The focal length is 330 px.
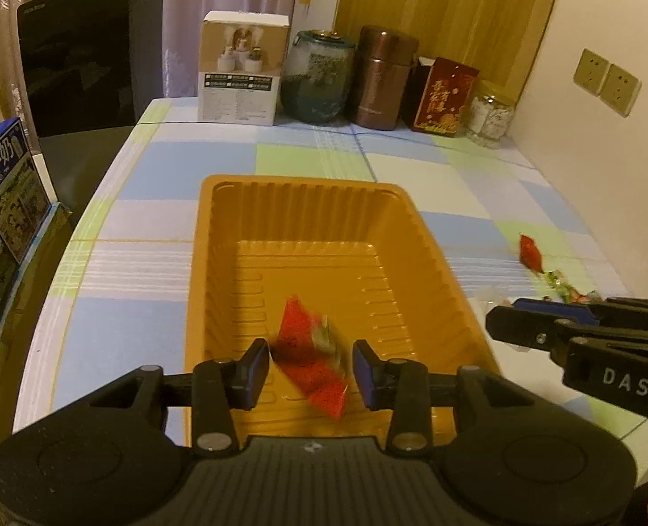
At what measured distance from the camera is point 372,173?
488mm

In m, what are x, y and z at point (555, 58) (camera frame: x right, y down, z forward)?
(0.554, -0.483, 0.533)

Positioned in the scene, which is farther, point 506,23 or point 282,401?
point 506,23

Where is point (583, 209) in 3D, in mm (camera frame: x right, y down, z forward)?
(553, -115, 543)

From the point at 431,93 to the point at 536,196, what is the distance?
0.292m

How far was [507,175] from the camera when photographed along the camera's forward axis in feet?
1.944

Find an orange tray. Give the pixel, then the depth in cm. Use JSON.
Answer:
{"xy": [303, 184], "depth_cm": 32.3}

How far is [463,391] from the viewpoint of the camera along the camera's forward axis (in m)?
0.084

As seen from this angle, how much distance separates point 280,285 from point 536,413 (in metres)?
0.269

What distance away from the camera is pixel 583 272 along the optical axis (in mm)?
428

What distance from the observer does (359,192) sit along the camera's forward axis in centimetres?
34.2

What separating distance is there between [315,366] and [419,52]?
687 mm

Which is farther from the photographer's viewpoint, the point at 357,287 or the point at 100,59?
the point at 100,59

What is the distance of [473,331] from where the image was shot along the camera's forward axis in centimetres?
23.8

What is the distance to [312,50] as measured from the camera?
0.477 meters

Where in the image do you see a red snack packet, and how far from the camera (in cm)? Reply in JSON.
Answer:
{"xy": [312, 358], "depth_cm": 14.8}

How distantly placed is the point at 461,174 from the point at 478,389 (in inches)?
21.30

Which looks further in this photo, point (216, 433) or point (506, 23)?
point (506, 23)

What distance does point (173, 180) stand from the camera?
0.391 metres
